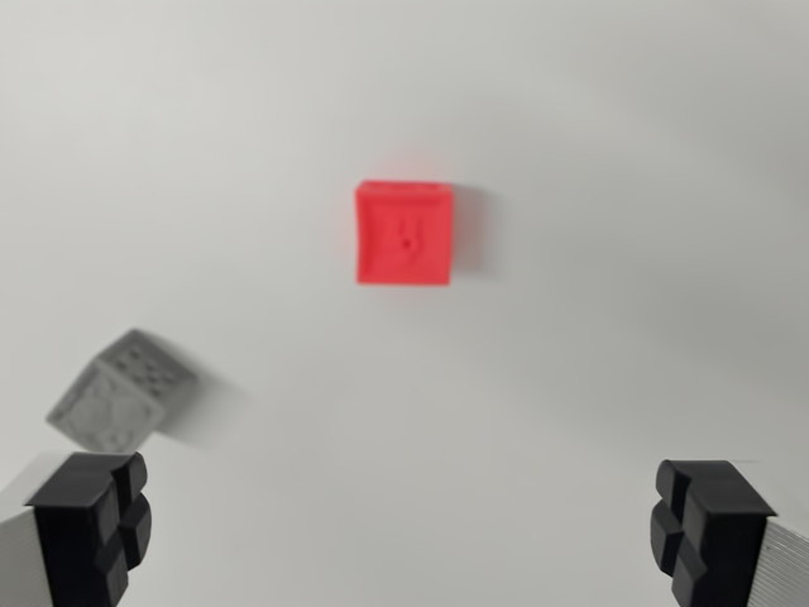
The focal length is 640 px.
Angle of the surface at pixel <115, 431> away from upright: 86 deg
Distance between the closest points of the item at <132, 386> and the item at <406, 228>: 14.1 cm
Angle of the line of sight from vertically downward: 16 deg
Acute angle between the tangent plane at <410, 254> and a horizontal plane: 11 deg
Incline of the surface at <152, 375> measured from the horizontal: 90 deg
